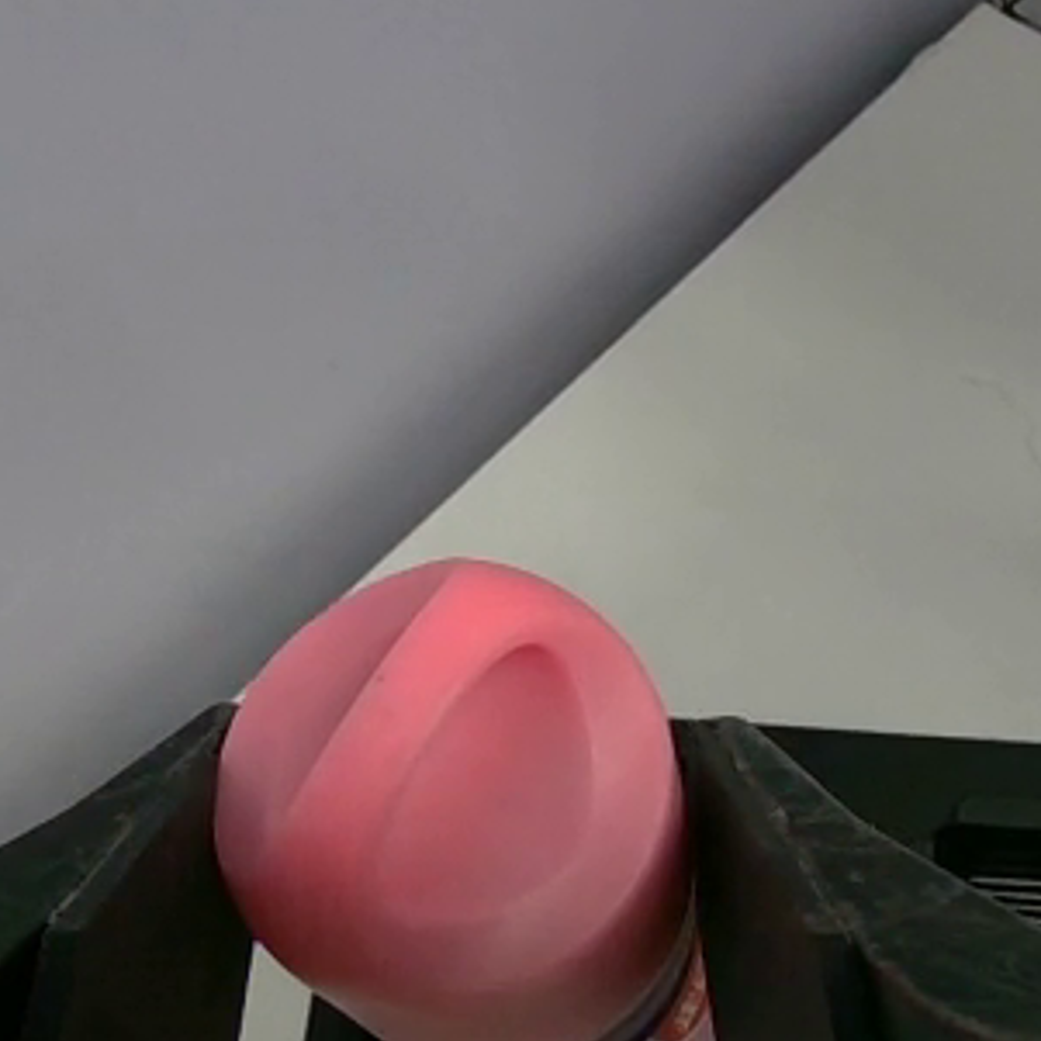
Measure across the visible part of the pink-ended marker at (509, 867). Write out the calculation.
Real span ≈ 4.0 cm
Opposite edges: (241, 902), (680, 846)
Apparent span = √((680 − 241)² + (902 − 846)²) = 443 px
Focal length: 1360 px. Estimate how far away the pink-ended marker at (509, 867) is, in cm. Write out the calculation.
Depth = focal length × real span / apparent span = 1360 × 4.0 / 443 = 12.3 cm
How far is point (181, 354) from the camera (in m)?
0.324
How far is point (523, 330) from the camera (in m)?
0.425
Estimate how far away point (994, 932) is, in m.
0.085
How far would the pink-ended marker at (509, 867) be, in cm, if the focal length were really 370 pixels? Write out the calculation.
Depth = focal length × real span / apparent span = 370 × 4.0 / 443 = 3.3 cm
